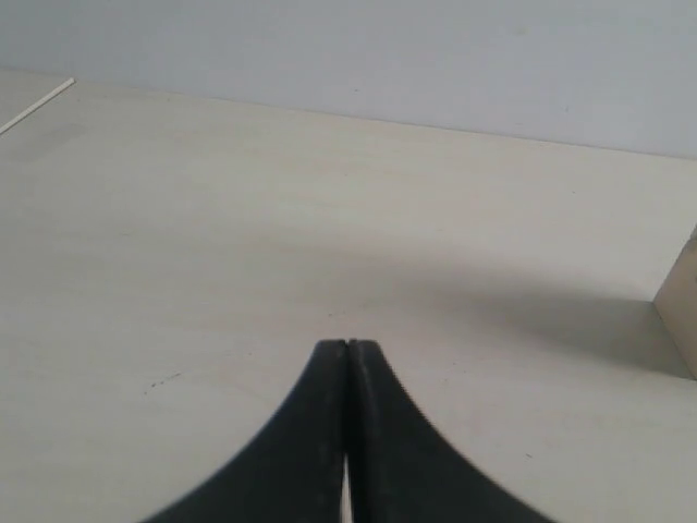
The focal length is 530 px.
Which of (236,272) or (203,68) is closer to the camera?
(236,272)

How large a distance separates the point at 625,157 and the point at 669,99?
0.251ft

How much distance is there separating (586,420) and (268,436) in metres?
0.303

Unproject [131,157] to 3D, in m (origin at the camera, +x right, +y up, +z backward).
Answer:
(-0.210, 0.078, -0.527)

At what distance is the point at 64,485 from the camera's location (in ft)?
0.855

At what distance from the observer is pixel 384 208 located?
1.632 ft

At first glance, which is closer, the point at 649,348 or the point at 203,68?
the point at 649,348

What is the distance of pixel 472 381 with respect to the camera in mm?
339

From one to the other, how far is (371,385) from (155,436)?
0.234m

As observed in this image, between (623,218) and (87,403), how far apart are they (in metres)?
0.489

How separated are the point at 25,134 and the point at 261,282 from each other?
32.8 cm

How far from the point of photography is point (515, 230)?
0.491 meters

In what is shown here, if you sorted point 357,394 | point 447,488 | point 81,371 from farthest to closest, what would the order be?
point 81,371 > point 357,394 > point 447,488

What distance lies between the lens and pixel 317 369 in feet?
0.327

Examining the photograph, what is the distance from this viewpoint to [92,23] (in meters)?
0.630

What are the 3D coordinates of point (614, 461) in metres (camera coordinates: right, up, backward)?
(0.151, -0.126, -0.304)

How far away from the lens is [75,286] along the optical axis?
37.3cm

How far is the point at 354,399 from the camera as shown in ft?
0.307

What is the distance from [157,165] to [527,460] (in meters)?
0.408

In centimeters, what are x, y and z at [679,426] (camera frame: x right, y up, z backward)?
(20.2, -11.5, -32.9)

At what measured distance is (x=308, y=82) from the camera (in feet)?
2.120

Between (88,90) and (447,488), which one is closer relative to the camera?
(447,488)

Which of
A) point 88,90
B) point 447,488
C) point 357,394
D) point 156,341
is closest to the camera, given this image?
point 447,488
